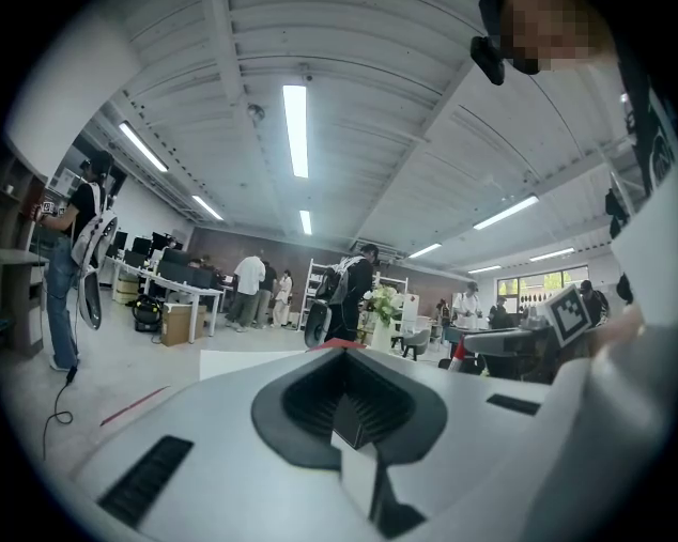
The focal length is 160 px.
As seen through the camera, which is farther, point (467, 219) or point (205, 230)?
point (205, 230)

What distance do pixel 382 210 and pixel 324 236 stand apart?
2216 mm

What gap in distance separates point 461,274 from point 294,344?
576.5cm

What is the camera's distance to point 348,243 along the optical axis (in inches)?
192.64

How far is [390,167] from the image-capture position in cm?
203.6

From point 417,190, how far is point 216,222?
5.647 meters

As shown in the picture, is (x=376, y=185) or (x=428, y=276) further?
(x=428, y=276)

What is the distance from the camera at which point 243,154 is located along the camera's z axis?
6.640 ft

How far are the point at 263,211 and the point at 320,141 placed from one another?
8.796 feet

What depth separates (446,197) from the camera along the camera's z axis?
2.315 metres

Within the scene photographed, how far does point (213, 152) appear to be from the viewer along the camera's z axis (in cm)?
190.9

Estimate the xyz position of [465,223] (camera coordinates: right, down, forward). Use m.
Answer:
(2.706, -1.009, 2.855)

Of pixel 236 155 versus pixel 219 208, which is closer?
pixel 236 155

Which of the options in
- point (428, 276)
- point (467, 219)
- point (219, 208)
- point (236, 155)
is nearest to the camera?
point (236, 155)

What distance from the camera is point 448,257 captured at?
4.654 meters

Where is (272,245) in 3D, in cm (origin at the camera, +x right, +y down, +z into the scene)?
(-201.1, -77.3, 463.3)

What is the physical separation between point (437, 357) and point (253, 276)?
425.2 centimetres

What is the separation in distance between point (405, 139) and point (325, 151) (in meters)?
1.062

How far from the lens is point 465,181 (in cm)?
184.3

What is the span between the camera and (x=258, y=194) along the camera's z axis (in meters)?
3.125

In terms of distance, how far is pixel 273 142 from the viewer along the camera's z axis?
71.73 inches

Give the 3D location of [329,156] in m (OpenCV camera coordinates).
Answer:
(-0.132, -1.633, 2.018)

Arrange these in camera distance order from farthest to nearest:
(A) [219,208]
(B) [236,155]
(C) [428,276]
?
(C) [428,276]
(A) [219,208]
(B) [236,155]
